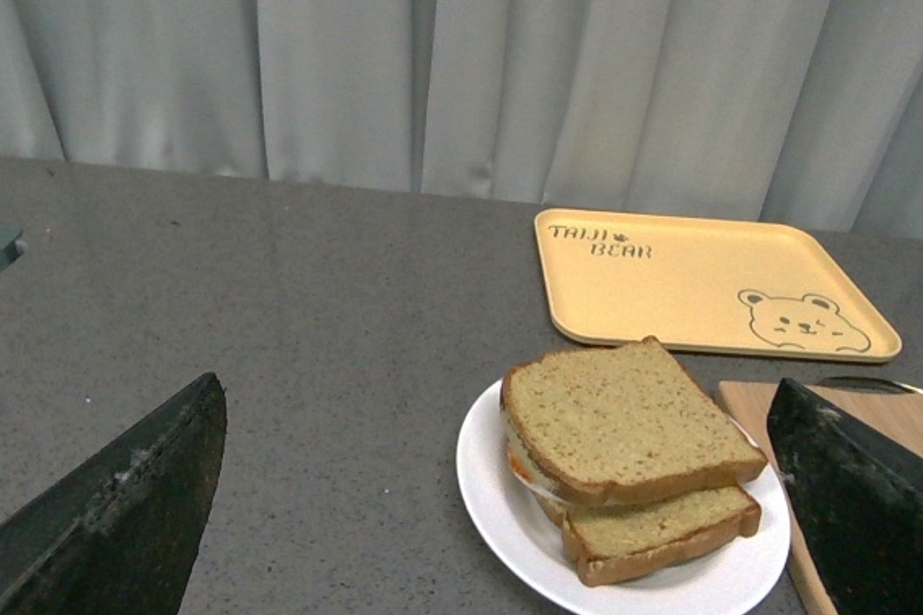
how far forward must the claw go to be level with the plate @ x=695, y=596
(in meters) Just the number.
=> 0.133
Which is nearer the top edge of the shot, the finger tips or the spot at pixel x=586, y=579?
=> the finger tips
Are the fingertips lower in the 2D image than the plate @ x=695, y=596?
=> no
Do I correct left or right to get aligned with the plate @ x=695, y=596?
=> right
